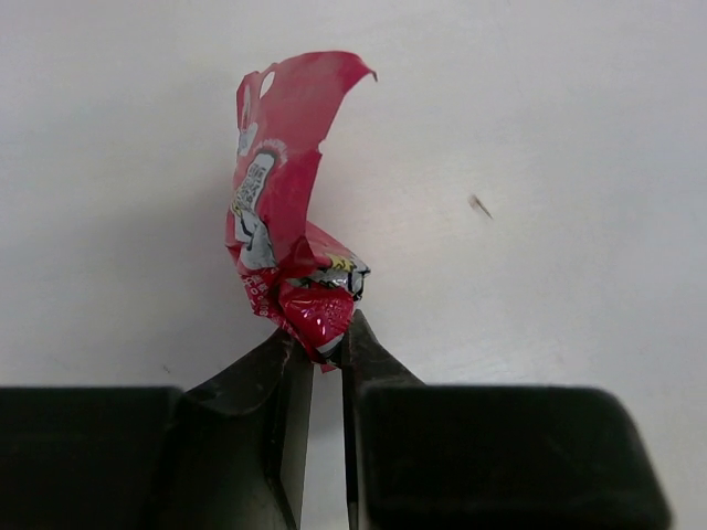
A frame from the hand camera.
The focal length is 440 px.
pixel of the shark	not in frame
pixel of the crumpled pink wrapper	(289, 211)
